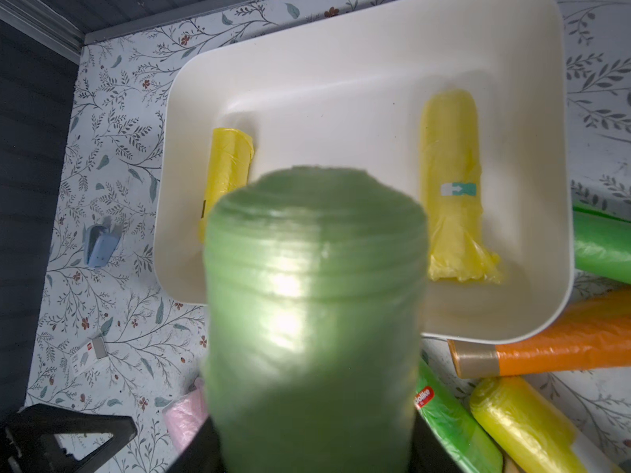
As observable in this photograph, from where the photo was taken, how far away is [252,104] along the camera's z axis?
0.343 metres

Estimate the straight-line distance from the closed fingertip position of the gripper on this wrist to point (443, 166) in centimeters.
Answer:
19.4

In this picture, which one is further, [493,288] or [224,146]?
[224,146]

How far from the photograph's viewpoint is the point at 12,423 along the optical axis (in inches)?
7.15

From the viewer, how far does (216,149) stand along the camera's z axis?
0.308 m

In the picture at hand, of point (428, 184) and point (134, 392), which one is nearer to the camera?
point (428, 184)

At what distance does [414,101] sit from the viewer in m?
0.277

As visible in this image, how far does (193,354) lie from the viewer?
35.4 cm

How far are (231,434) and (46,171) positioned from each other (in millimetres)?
693

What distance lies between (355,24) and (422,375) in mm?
295

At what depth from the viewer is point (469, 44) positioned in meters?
0.244

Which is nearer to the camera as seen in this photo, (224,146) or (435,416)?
(435,416)

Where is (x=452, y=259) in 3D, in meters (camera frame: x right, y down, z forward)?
(0.110, 0.017, 0.213)

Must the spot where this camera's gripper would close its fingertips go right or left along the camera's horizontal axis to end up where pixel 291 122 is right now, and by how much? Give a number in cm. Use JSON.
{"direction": "left", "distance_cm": 3.1}

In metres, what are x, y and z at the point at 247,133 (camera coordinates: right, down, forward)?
(-0.088, -0.125, 0.345)

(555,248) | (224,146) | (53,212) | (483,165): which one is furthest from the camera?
(53,212)

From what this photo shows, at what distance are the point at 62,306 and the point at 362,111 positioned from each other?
555 millimetres

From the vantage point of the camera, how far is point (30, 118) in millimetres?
487

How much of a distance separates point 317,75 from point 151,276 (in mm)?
339

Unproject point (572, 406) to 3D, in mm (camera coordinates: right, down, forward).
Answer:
(213, 131, 219)

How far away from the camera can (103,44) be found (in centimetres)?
47.8

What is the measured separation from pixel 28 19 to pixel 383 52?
0.632 metres

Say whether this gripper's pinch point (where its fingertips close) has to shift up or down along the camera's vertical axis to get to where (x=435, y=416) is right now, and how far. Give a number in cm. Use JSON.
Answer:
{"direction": "down", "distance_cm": 8.7}

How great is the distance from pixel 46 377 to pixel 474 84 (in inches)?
28.67

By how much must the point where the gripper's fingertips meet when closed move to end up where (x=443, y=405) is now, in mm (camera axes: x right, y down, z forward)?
(103, 80, 122)

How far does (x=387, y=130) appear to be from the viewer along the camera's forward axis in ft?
0.935

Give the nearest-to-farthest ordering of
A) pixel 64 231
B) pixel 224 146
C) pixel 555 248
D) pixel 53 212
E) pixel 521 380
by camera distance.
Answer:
pixel 555 248, pixel 521 380, pixel 224 146, pixel 64 231, pixel 53 212
